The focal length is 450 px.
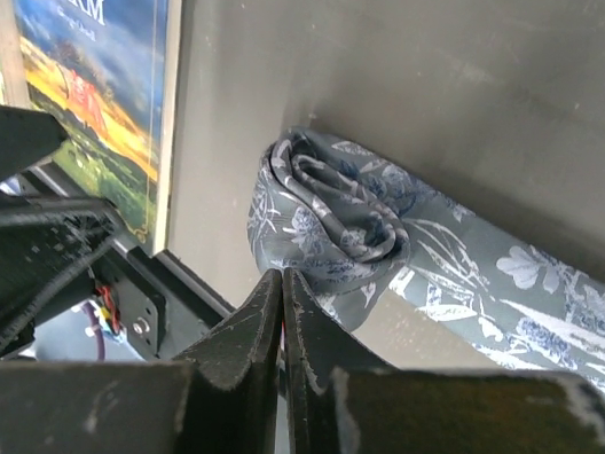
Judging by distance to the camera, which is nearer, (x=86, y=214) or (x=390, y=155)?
(x=86, y=214)

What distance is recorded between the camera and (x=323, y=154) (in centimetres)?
16.8

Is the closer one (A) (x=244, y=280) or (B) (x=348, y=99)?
(B) (x=348, y=99)

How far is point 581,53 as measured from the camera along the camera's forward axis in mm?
113

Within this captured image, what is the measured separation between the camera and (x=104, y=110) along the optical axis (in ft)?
0.827

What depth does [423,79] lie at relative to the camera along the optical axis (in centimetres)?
14.1

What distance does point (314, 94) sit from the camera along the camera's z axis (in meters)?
0.169

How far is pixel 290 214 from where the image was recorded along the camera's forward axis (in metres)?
0.148

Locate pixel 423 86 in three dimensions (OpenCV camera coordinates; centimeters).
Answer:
(3.8, -4.5, 14.2)

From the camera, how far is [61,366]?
0.110 ft

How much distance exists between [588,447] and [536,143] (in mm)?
116

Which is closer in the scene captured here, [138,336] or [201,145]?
[201,145]

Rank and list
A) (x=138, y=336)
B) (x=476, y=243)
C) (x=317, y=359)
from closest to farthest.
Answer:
(x=317, y=359) < (x=476, y=243) < (x=138, y=336)

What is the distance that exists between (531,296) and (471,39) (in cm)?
7.9

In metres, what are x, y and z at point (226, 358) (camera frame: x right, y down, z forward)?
(-0.013, 0.023, 0.078)

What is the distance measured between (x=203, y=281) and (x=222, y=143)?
4.25 inches

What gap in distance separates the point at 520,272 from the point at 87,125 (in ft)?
0.830

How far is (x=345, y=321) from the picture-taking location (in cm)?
15.3

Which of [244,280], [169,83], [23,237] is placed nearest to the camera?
[23,237]

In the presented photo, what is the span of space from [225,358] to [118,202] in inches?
9.45

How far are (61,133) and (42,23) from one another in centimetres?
13.2

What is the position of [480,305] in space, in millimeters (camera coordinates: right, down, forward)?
(59, 26, 151)

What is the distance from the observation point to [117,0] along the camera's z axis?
0.202 m
